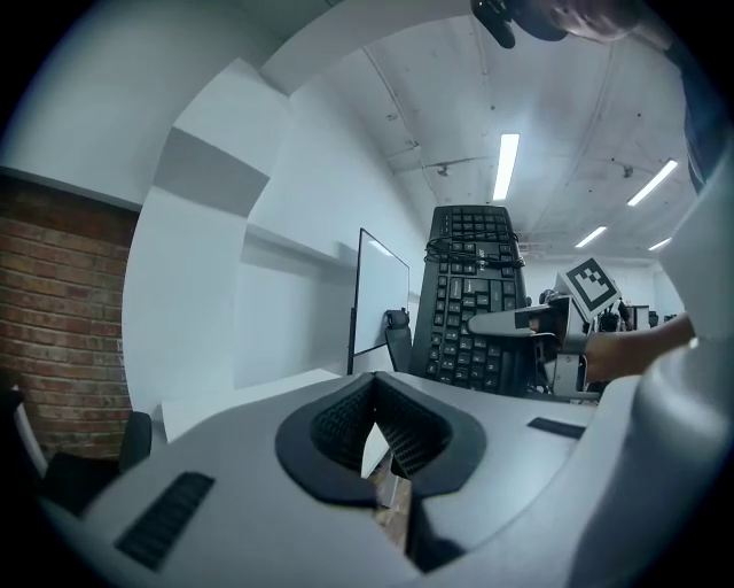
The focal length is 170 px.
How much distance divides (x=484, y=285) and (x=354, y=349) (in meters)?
0.986

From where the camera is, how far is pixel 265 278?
86.2 centimetres

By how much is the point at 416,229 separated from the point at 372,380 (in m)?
3.226

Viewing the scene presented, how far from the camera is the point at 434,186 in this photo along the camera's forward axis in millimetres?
2346

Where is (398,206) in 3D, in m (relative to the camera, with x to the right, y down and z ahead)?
(0.403, -1.170, 2.198)

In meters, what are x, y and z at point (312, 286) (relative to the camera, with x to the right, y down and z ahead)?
(-0.388, -0.038, 1.158)

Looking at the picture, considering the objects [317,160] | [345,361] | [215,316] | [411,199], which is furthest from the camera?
[411,199]

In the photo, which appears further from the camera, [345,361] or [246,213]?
[345,361]

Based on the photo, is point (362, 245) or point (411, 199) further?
point (411, 199)

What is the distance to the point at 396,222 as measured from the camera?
2.104 meters

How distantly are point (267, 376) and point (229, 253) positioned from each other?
27.74 inches

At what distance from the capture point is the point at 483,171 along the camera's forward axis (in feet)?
6.487

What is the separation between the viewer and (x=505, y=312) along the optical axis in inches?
6.69

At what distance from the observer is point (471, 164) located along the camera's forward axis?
1906 mm

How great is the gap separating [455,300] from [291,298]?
0.992 m

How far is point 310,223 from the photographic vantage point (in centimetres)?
93.8

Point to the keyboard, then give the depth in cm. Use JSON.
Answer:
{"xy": [468, 302], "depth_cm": 21.5}

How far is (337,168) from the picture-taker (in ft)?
3.700
